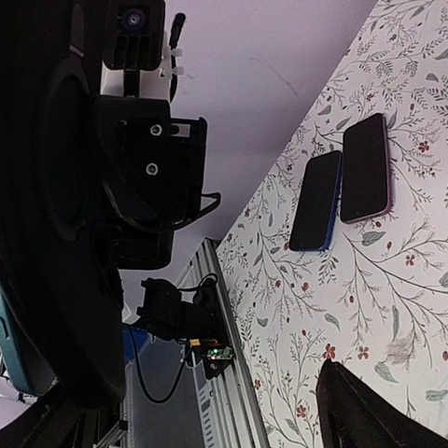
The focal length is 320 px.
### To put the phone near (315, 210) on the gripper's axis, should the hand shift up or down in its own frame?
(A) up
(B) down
B

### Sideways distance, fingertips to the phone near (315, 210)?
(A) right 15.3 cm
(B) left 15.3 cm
A

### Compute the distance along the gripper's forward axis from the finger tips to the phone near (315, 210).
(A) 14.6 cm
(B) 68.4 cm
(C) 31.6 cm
C

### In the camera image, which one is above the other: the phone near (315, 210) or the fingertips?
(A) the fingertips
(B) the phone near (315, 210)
B

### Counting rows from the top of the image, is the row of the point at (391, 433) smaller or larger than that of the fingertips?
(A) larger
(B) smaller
A

